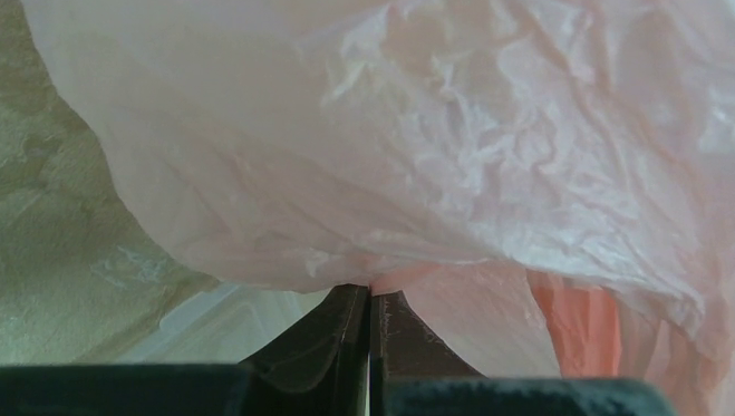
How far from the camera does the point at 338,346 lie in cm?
8.5

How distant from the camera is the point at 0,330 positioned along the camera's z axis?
0.134 meters

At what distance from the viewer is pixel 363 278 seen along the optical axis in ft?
0.454

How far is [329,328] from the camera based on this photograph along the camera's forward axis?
3.71 inches

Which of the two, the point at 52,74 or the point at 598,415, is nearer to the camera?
the point at 598,415

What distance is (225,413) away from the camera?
0.036m

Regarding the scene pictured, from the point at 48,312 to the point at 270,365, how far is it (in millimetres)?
102

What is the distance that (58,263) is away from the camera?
14.3 cm

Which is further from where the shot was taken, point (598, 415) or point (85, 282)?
point (85, 282)

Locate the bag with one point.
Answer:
(496, 115)

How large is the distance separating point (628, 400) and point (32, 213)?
0.493ft

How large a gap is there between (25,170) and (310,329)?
0.311ft

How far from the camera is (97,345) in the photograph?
0.157 m

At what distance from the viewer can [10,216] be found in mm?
131

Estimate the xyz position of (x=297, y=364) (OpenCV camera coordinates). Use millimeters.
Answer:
(-11, 25, 77)

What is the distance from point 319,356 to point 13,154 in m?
0.104

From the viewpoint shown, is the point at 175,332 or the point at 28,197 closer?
the point at 28,197

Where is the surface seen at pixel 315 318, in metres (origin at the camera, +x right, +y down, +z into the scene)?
(-0.011, 0.023, 0.100)
